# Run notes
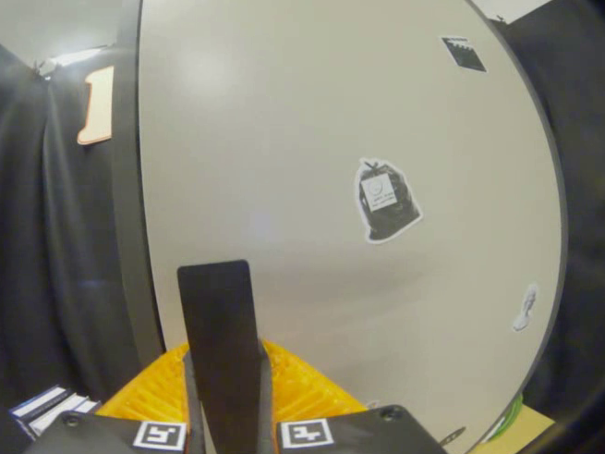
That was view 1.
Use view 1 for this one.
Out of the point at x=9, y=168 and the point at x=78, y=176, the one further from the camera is the point at x=78, y=176.
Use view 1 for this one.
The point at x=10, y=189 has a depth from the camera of 50 centimeters.
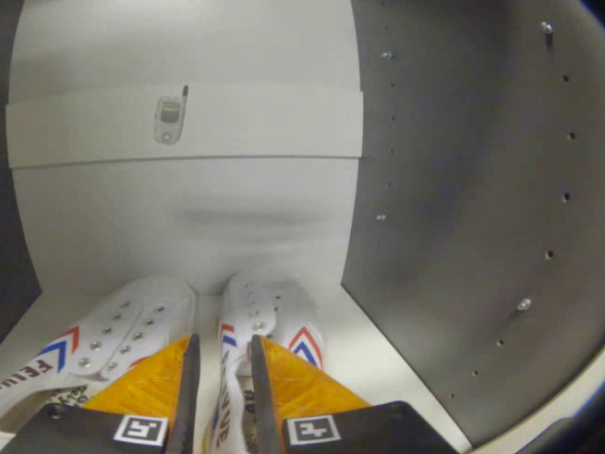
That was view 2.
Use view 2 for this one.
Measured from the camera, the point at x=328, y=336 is 25 centimeters away.
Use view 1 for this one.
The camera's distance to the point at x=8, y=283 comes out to 45 centimeters.
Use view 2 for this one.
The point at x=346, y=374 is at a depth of 20 centimeters.
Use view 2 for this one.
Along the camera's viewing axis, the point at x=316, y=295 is 32 centimeters out.
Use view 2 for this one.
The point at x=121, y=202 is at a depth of 23 centimeters.
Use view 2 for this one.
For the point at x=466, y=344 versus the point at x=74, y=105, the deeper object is the point at x=74, y=105.
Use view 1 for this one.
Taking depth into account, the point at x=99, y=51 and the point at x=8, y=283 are 97 centimeters apart.
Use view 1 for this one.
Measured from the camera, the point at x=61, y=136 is 67 centimeters away.
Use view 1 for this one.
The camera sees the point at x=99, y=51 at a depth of 74 centimeters.
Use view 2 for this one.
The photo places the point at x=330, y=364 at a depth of 21 centimeters.
